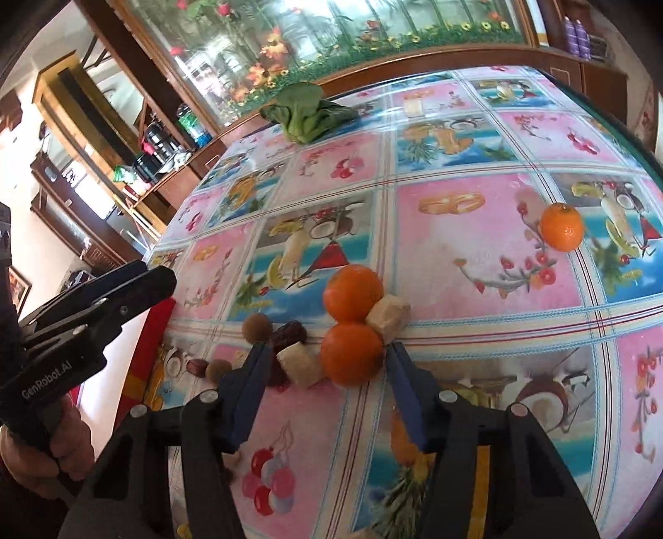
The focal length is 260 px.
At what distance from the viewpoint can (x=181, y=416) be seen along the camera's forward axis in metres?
0.061

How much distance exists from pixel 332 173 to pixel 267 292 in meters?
0.157

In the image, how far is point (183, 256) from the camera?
0.341 meters

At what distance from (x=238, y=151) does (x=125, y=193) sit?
173.3 centimetres

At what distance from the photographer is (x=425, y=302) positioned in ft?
0.470

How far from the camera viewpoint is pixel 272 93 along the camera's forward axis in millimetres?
1036

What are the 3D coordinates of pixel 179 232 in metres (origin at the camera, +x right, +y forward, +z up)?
(-0.271, 0.402, 0.087)

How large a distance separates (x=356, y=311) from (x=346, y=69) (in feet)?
4.092

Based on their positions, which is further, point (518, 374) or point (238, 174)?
point (238, 174)

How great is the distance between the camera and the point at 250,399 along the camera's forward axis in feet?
0.271

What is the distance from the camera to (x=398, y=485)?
0.297 ft

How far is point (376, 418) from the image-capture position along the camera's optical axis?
0.117m

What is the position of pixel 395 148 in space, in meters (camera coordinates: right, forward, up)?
(0.075, 0.253, 0.148)

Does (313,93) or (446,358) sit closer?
(446,358)

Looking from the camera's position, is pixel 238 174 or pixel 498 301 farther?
pixel 238 174

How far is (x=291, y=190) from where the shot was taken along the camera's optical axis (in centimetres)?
29.4

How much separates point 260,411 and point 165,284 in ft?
0.325

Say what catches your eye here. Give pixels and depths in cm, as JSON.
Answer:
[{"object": "tan cubes", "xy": [298, 363], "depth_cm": 13.1}]
